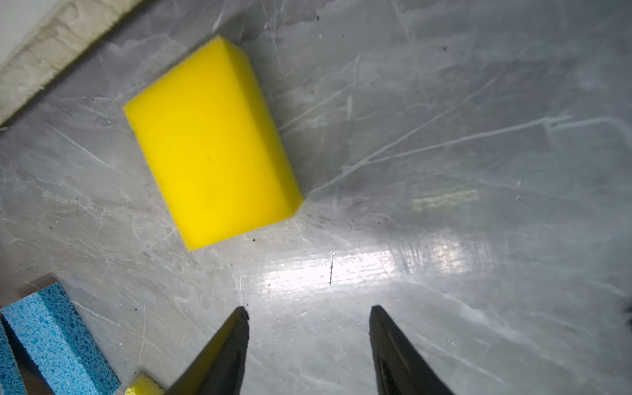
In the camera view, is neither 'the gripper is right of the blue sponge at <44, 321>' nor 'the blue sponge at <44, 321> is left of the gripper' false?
yes

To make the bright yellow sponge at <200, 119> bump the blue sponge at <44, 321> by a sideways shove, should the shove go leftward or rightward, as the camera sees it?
leftward

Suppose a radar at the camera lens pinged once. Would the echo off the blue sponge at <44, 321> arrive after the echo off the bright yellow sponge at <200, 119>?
yes

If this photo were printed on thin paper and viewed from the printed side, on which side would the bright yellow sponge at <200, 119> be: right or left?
left

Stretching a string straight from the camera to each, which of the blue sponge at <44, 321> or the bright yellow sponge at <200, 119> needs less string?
the bright yellow sponge

